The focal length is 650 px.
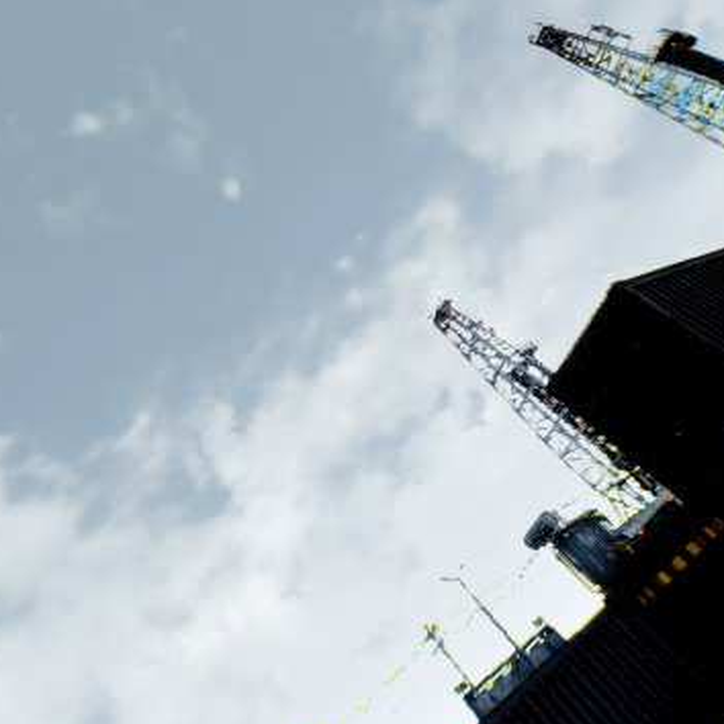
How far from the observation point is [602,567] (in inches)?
1221

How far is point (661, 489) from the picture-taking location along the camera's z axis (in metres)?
59.5

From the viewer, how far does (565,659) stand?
15624 millimetres

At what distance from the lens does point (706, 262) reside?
14508mm

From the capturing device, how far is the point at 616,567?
102 feet

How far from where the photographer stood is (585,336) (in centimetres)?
1279

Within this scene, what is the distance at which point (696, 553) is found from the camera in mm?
10787

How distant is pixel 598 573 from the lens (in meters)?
31.0
